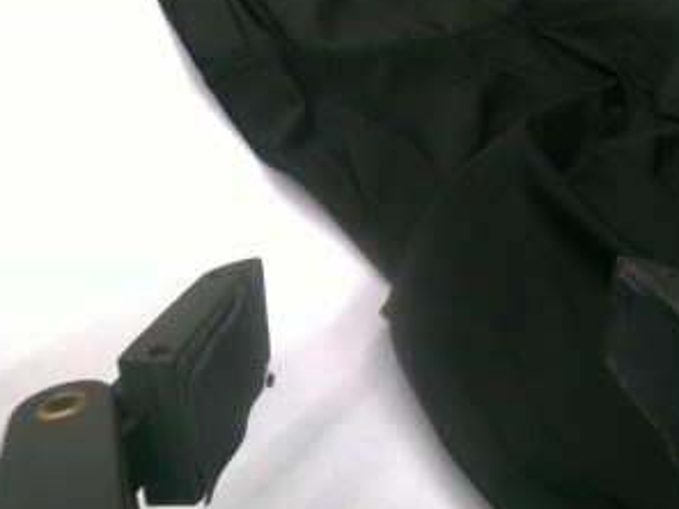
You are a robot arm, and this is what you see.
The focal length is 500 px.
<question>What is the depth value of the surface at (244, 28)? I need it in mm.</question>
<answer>242 millimeters from the camera.</answer>
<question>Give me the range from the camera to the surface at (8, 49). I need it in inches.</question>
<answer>About 9 inches.</answer>
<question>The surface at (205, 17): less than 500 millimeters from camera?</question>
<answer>Yes.</answer>
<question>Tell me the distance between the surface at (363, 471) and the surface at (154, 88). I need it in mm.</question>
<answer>183 millimeters</answer>
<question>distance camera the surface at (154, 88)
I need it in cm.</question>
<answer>Roughly 23 centimeters from the viewpoint.</answer>
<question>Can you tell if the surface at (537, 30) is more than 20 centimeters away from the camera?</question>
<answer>Yes.</answer>
